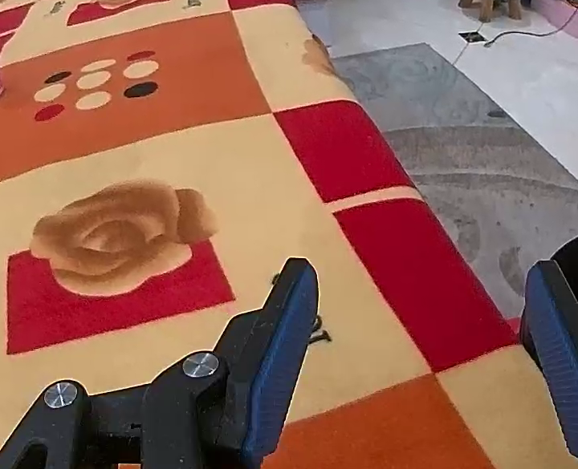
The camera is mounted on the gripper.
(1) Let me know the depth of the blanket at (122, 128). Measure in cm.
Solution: 43.2 cm.
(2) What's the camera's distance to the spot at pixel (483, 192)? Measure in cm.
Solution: 103.4 cm.
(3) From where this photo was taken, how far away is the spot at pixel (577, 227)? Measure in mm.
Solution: 931 mm.
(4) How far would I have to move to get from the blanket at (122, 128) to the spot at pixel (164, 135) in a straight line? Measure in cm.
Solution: 4.8 cm.
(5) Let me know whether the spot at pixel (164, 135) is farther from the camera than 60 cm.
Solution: No.
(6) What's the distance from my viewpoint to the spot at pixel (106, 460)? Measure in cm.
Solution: 8.1 cm.
